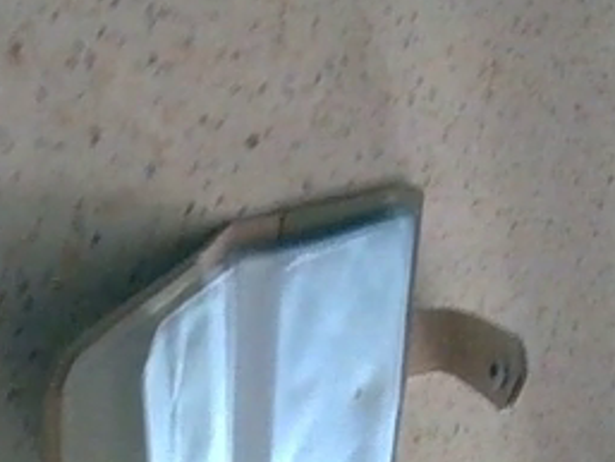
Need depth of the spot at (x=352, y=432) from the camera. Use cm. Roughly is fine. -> Around 25 cm.
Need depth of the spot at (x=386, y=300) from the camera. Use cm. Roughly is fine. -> Around 25 cm.
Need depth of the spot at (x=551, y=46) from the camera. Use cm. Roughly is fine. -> Around 32 cm.
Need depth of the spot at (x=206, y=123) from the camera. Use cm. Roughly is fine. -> Around 20 cm.
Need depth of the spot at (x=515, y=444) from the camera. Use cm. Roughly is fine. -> Around 37 cm.
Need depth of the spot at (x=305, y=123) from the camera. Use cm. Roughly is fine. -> Around 23 cm.
